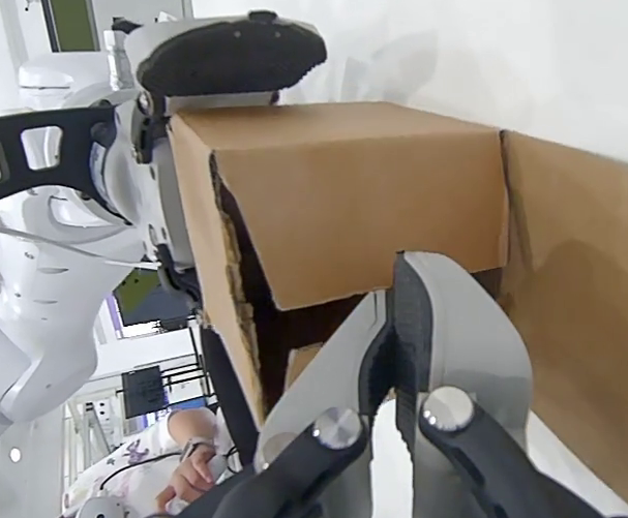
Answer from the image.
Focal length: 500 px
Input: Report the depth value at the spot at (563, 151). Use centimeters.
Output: I'd say 10.7 centimeters.
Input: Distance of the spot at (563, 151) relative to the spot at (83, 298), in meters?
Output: I get 0.387 meters.
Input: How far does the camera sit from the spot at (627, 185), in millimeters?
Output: It's about 91 millimeters away.
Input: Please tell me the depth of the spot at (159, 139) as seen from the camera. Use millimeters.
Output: Roughly 198 millimeters from the viewpoint.
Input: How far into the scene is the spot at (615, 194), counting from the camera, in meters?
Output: It's about 0.095 meters away.
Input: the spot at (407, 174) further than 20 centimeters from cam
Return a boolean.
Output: false
